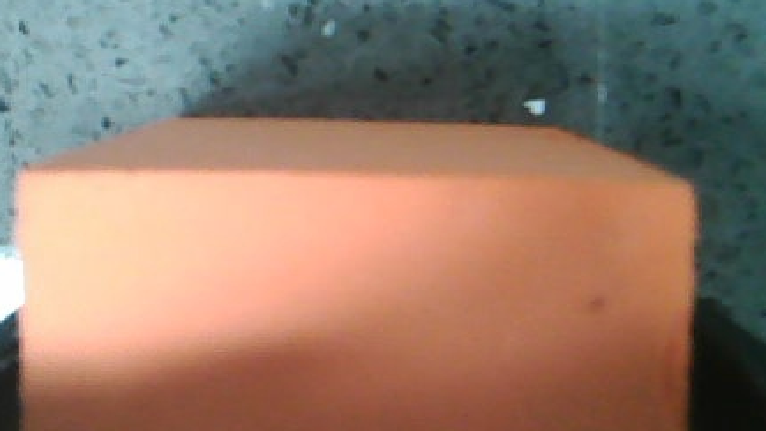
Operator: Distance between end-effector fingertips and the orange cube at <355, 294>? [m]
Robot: 0.042 m
